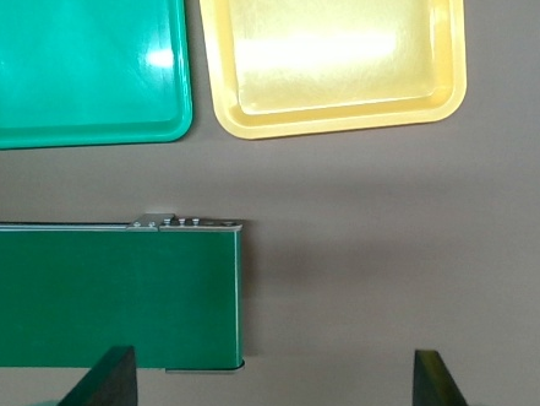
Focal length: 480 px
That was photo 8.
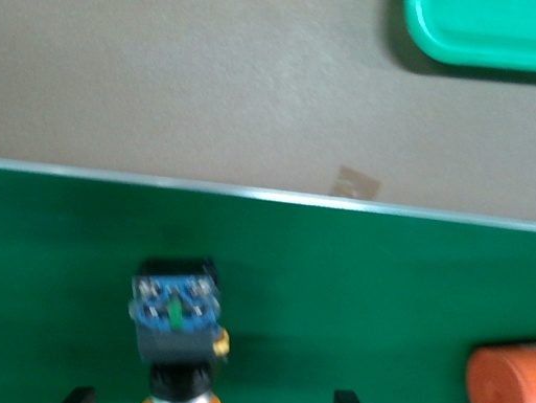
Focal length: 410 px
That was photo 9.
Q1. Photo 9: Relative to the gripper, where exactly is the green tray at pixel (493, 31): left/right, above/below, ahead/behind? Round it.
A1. Right: 6 inches; up: 7 inches; forward: 4 inches

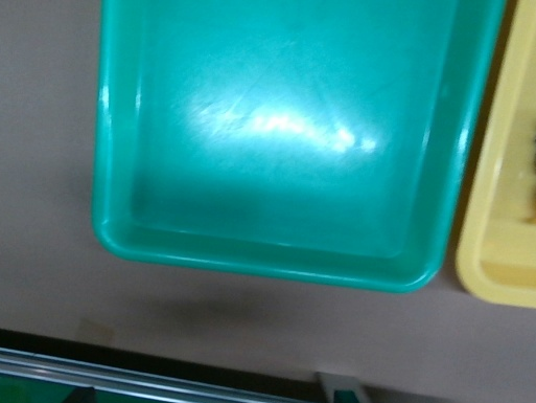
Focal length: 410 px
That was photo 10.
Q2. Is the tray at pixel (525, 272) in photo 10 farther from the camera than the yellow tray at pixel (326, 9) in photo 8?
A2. No

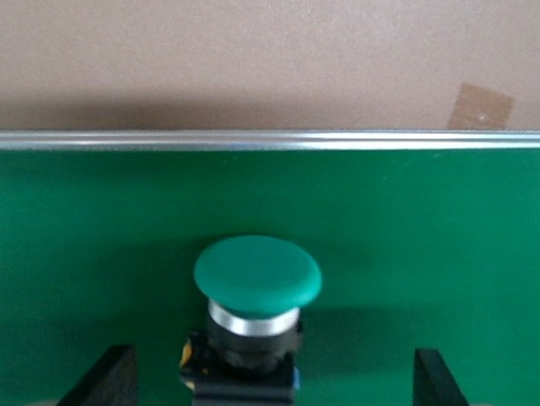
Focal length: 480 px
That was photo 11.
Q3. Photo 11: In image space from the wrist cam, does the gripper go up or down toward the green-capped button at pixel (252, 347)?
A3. Up

